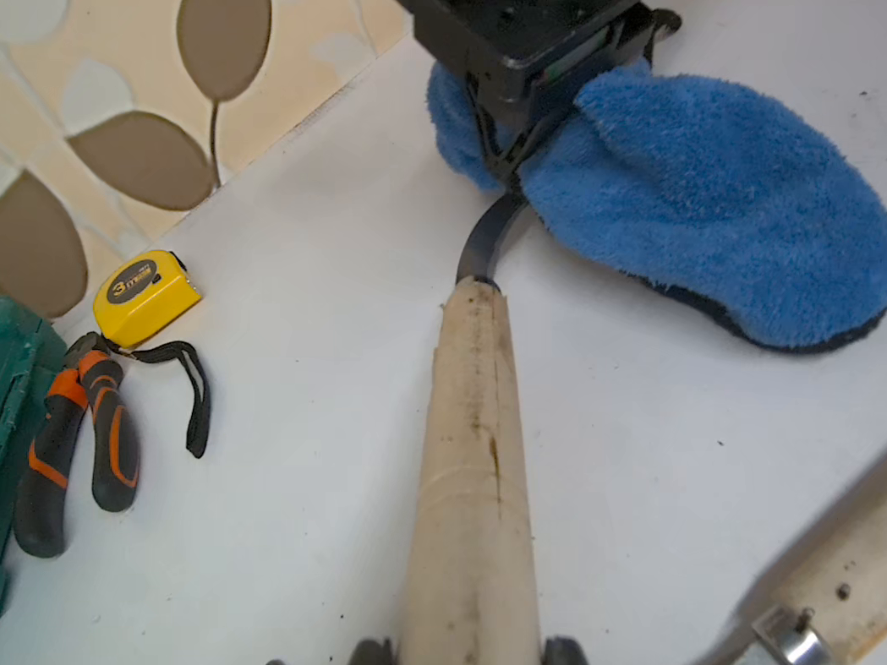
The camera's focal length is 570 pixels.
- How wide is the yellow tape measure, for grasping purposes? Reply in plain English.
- The span of the yellow tape measure from edge to edge is 0.058 metres.
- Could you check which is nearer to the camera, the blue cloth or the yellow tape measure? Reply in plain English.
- In the depth comparison of the blue cloth and the yellow tape measure, the closer one is the blue cloth.
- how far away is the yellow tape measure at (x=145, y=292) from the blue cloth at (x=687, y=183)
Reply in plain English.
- The distance from the blue cloth at (x=687, y=183) to the yellow tape measure at (x=145, y=292) is 0.308 metres.
